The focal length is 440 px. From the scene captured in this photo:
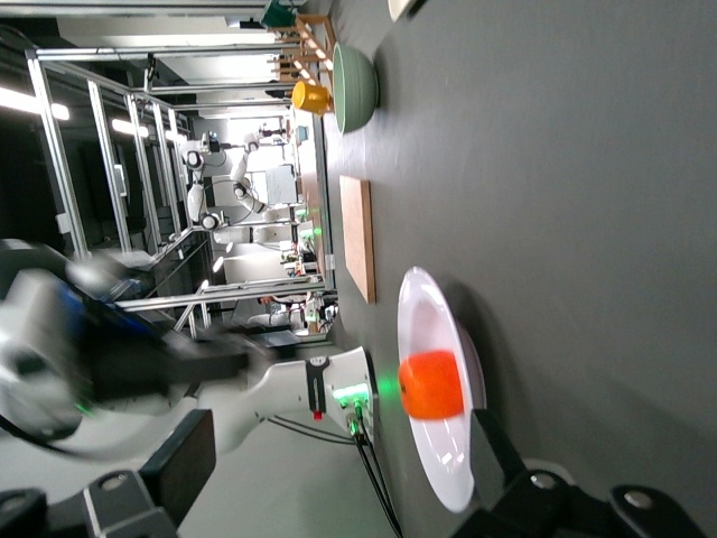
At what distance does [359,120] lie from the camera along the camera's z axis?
65.7 centimetres

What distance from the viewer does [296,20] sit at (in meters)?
1.12

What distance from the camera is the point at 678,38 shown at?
0.527 ft

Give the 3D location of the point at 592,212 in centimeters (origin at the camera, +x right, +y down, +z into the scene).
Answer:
(11.5, -2.9, 21.6)

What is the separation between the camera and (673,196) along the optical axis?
0.553ft

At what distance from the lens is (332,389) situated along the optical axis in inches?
37.77

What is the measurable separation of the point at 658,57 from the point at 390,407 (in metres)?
0.72

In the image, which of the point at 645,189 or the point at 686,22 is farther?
the point at 645,189

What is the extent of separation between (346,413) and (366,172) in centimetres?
53.0

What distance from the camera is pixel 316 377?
0.96 m

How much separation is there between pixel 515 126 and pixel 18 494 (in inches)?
11.50

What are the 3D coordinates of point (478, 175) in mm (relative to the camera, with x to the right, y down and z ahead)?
(92, -75, 341)

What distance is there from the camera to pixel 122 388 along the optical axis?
1.083 feet

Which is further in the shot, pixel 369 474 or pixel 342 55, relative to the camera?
pixel 369 474

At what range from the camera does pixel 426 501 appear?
602mm

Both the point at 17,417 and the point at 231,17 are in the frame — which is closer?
the point at 17,417

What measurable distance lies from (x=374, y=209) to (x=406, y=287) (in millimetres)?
330

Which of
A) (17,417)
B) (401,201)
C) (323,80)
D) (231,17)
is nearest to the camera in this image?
(17,417)

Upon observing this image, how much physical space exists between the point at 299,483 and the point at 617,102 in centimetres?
96.9

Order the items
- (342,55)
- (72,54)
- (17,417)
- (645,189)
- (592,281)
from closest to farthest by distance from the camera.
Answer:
1. (645,189)
2. (592,281)
3. (17,417)
4. (342,55)
5. (72,54)

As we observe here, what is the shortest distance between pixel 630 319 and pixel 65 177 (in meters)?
2.39

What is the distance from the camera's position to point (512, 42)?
0.27 metres

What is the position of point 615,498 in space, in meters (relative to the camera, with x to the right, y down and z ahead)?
(0.057, 0.052, 0.097)
